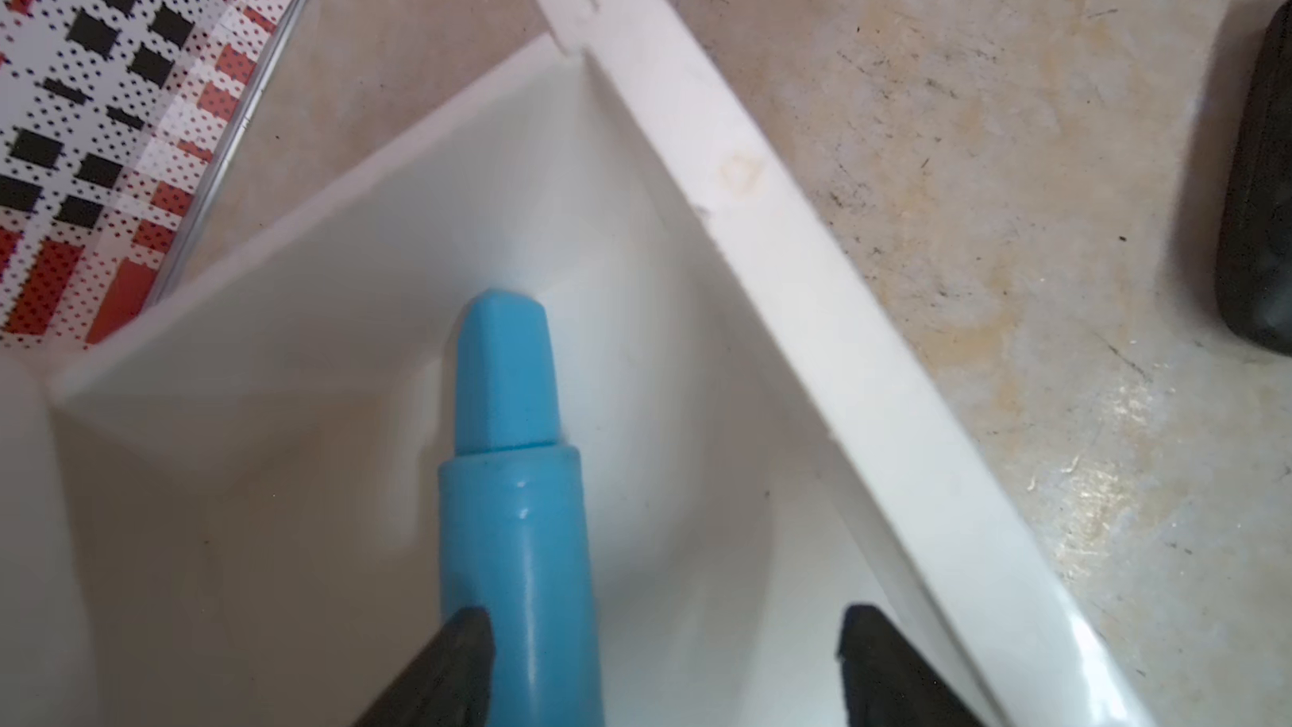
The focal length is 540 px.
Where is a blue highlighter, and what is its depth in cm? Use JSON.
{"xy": [514, 560], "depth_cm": 10.8}
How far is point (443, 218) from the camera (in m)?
0.103
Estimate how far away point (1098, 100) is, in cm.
27.0
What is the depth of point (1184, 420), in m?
0.244
